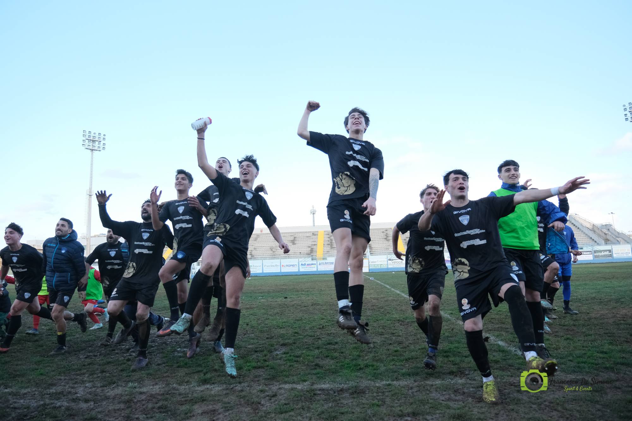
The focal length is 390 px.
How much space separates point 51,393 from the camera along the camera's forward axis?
405 centimetres

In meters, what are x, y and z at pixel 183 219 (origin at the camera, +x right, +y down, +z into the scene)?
(-2.16, 0.15, 6.35)

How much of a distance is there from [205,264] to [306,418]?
83.6 inches

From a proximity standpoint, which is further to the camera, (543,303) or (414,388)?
(543,303)

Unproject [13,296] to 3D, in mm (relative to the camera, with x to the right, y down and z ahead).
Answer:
(-12100, 3437, 15555)

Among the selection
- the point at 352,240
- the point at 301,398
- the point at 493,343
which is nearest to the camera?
the point at 301,398

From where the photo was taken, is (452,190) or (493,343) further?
(493,343)

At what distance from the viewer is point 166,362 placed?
17.5ft

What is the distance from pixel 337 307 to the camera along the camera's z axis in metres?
10.5

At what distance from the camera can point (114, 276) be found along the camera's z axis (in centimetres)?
805

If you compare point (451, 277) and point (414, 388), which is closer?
point (414, 388)

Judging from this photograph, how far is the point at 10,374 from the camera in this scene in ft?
15.9

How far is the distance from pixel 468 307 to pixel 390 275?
22451 mm

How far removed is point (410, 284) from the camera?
5309 mm

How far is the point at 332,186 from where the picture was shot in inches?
183

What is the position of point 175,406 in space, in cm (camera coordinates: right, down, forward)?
(-128, 178, 354)

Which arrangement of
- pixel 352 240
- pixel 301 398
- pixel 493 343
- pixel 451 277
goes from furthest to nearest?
pixel 451 277 > pixel 493 343 > pixel 352 240 > pixel 301 398

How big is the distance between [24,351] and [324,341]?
491 centimetres

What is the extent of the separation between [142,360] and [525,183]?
229 inches

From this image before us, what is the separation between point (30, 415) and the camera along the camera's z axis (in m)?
3.43

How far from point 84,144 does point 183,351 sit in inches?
1738

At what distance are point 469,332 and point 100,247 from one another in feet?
23.9

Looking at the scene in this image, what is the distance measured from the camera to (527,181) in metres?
5.67
